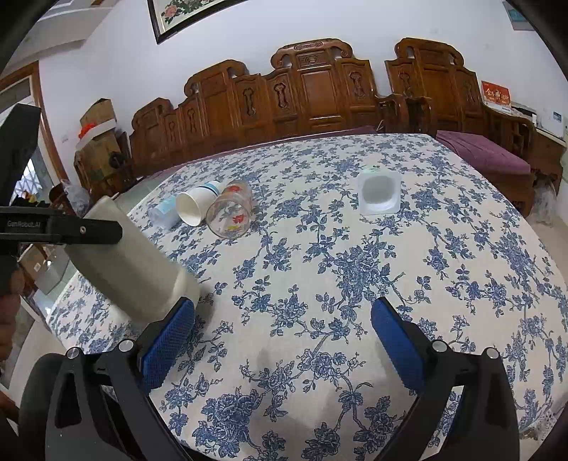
In camera coordinates, the spot at pixel 256,351 has a depth of 7 inches.
Between the spot at pixel 171,181 and the floral tablecloth @ 355,284, the more distant from the lens is the spot at pixel 171,181.
Of the spot at pixel 228,60 and the spot at pixel 208,190, the camera is farther from the spot at pixel 228,60.
In camera coordinates, the spot at pixel 314,267 has a depth of 10 inches.
From the viewpoint of this photo, the spot at pixel 110,322 is 9 inches away.
The spot at pixel 341,273 appears at a camera distance of 9 inches.
